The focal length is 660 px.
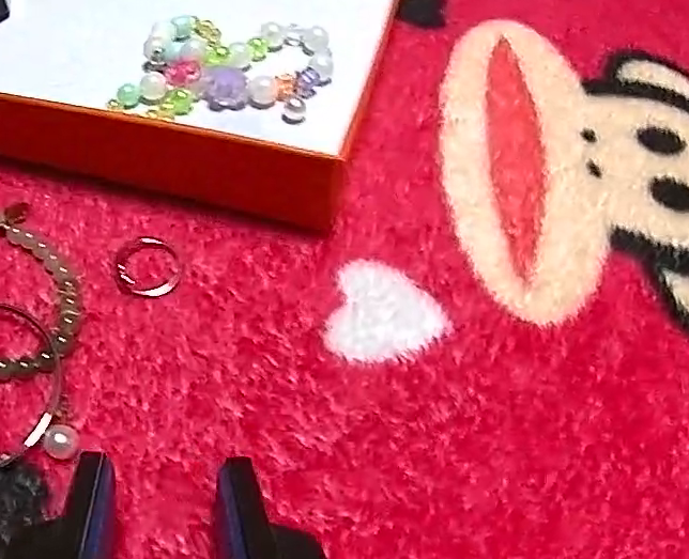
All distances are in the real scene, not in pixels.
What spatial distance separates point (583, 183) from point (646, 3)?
0.157 metres

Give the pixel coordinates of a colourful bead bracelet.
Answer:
[234,68]

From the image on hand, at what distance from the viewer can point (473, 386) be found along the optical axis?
160 mm

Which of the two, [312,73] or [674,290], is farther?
[312,73]

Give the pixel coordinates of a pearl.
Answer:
(61, 441)

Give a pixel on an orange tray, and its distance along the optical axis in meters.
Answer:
[52, 133], 0.172 meters

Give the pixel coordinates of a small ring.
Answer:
[146,268]

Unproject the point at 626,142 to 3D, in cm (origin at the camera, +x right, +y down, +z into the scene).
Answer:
(10.5, -4.8, 22.1)

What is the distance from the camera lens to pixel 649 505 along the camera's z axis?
0.141m

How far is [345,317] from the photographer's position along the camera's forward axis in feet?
0.553

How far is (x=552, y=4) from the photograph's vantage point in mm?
275

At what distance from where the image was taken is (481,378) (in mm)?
162

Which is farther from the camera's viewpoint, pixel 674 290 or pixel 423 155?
pixel 423 155

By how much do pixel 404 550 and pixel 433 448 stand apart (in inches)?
1.00

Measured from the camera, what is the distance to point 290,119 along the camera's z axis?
208 mm

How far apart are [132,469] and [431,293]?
0.089m

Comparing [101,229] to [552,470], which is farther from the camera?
[101,229]

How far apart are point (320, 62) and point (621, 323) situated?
12.9 centimetres

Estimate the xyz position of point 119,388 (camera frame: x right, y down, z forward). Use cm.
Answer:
(-5.3, 2.6, 14.8)

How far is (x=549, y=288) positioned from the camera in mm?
181

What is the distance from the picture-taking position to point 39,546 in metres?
0.084
